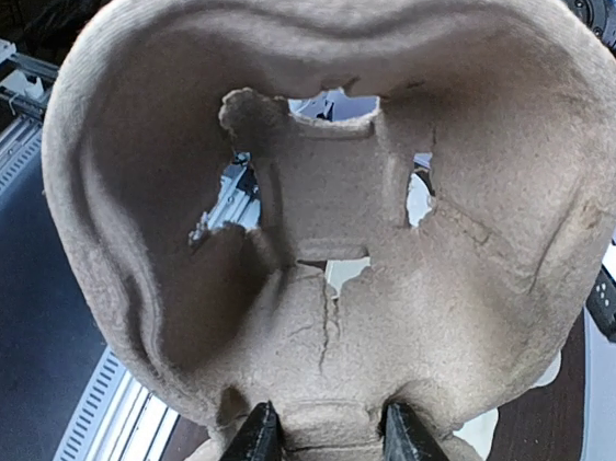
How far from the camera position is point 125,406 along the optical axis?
407mm

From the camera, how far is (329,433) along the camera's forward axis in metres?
0.083

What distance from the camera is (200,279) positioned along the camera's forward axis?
8.5 cm

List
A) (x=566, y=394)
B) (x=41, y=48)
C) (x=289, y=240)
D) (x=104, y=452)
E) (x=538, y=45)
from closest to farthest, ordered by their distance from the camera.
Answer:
(x=538, y=45), (x=289, y=240), (x=104, y=452), (x=566, y=394), (x=41, y=48)

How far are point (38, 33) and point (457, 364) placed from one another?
1.743m

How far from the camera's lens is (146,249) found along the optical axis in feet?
0.216

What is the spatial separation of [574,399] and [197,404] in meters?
0.771

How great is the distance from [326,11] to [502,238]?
5.7 cm

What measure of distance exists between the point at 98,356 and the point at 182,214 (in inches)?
18.42

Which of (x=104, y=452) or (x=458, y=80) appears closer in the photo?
(x=458, y=80)

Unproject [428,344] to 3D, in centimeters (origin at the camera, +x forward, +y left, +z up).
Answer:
(8.9, -3.1, -2.9)

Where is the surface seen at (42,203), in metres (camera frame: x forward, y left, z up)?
(0.513, 0.446, 0.043)

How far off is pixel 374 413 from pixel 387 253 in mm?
45

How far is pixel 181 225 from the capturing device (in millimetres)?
78

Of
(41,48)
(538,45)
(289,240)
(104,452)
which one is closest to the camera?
(538,45)

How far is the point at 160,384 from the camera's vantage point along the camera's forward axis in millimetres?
77

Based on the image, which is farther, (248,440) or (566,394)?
(566,394)

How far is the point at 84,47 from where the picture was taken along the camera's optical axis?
0.045 metres

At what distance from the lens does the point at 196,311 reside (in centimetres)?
8.5

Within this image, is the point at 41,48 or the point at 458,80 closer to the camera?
the point at 458,80

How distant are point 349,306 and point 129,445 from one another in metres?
0.450

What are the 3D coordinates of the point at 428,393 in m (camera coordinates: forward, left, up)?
(0.084, -0.030, -0.041)

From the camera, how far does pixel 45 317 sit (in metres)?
0.431
